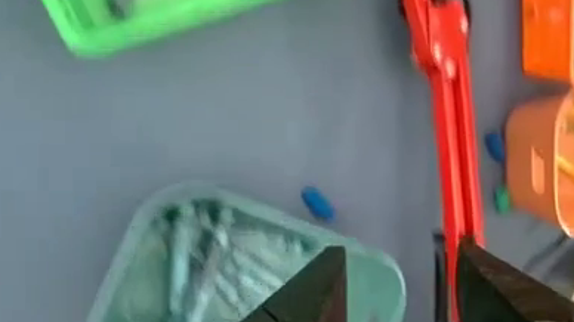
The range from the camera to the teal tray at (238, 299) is 29.0 centimeters.
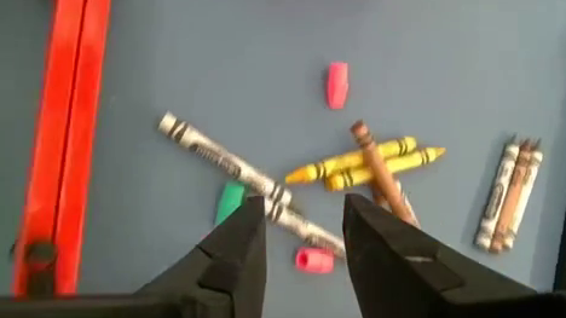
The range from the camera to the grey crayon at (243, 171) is 20.0 centimeters.
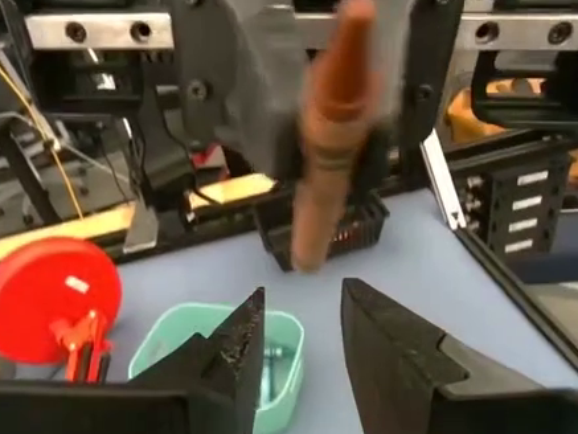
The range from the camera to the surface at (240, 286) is 54.2 centimeters.
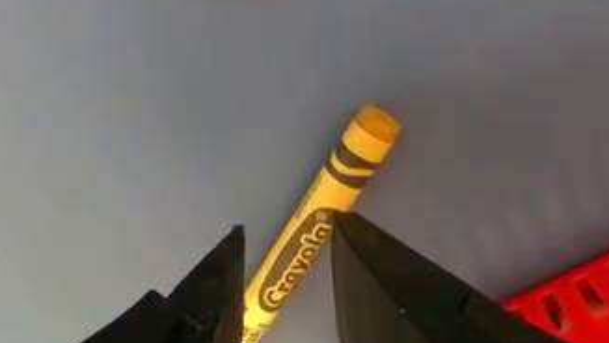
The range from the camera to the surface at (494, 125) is 12.0 centimeters.
